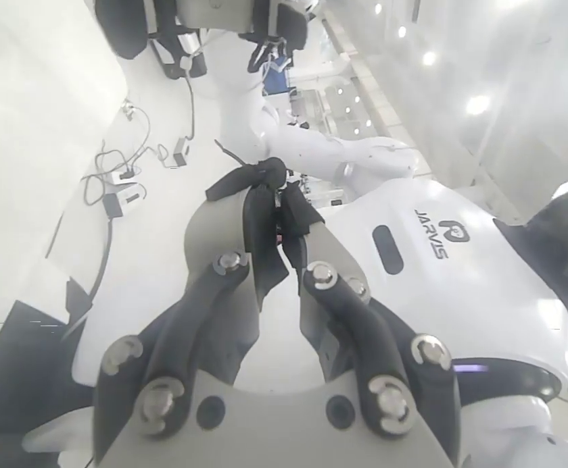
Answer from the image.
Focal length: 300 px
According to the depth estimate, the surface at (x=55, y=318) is 79.8 cm from the camera.
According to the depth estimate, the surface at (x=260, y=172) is 12.1 cm from the camera.
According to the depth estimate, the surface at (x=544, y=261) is 41.0 cm from the camera.
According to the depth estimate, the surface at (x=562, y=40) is 316.4 cm from the camera.
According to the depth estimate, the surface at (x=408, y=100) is 583.4 cm from the camera.
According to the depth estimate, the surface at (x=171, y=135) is 246.6 cm from the camera.
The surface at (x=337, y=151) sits 47.9 cm from the camera.
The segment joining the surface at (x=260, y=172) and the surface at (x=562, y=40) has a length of 491.1 cm.
